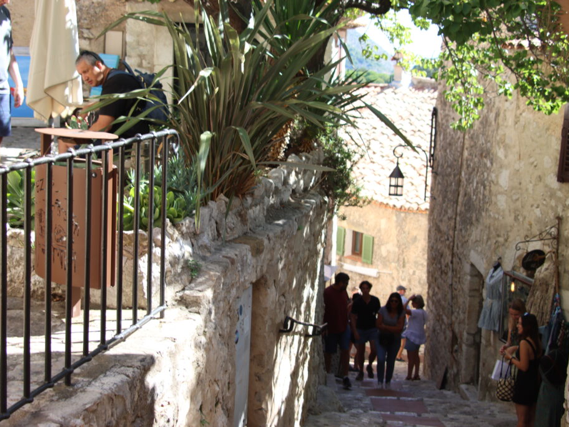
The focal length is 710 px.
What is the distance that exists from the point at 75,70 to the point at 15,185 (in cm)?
118

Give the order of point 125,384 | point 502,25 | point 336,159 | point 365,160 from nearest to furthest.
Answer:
1. point 125,384
2. point 336,159
3. point 502,25
4. point 365,160

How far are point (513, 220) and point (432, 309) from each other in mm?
5495

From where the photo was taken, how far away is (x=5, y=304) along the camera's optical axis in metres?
2.11

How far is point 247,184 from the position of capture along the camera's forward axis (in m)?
4.55

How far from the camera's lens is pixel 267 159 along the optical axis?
5746 millimetres

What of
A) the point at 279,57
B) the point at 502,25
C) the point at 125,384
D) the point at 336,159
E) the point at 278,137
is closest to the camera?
the point at 125,384

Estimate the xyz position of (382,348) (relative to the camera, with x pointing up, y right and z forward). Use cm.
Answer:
(-191, 139, 1004)

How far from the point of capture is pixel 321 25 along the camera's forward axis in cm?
619

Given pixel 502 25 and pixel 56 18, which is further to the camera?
pixel 502 25

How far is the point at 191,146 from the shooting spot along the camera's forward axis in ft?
14.4

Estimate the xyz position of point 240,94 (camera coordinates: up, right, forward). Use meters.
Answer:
(0.70, -0.26, 4.18)

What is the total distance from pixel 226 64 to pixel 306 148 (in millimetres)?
3262

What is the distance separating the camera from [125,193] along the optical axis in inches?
155

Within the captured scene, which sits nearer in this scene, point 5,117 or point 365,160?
point 5,117

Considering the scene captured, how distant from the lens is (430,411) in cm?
924

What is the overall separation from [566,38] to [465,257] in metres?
5.83

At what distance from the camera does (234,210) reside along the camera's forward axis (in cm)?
437

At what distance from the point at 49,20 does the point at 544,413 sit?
499 centimetres

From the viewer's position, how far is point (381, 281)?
20.7 metres

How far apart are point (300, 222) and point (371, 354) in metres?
5.57

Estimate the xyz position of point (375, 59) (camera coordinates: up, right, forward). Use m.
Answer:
(2.35, 1.38, 10.80)
